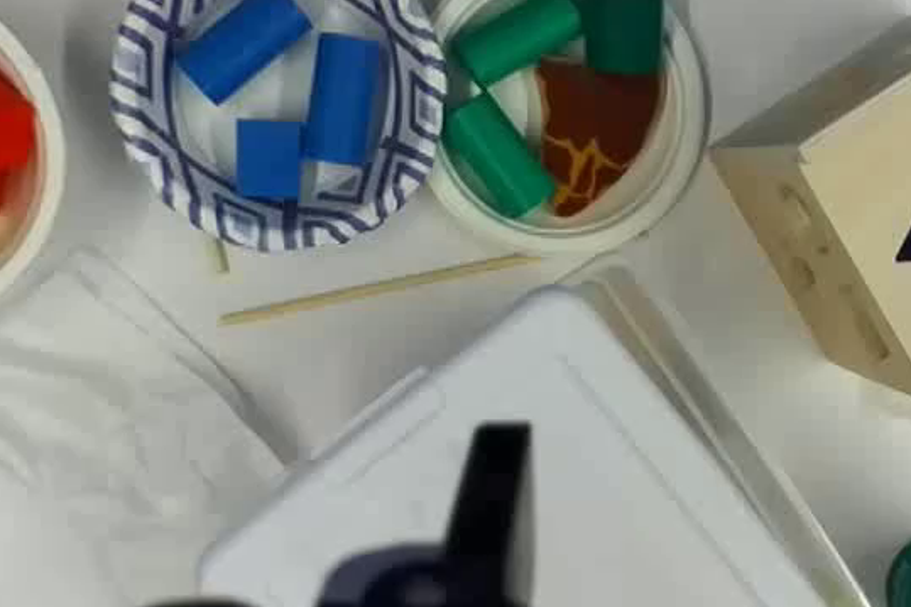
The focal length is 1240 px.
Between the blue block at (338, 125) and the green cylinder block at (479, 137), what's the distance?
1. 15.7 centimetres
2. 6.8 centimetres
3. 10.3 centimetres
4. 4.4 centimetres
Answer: 2. 6.8 centimetres
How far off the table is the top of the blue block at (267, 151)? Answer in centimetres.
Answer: 1.8 centimetres
